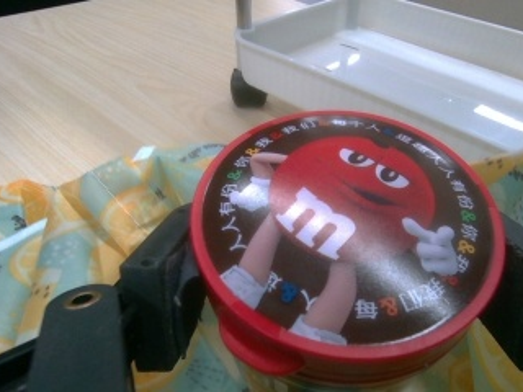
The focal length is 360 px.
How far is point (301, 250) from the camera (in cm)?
7.0
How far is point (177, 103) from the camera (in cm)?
33.4
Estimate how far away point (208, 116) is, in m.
0.320
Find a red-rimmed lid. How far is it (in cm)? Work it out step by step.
Location: (348, 232)
Opposite edges: (196, 251), (501, 224)
Apparent size = sqrt((501 - 196)^2 + (251 - 224)^2) = 306 px
Actual size: about 6.4 cm
Depth = focal length * actual size / apparent size = 360 * 6.4 / 306 = 7.5 cm
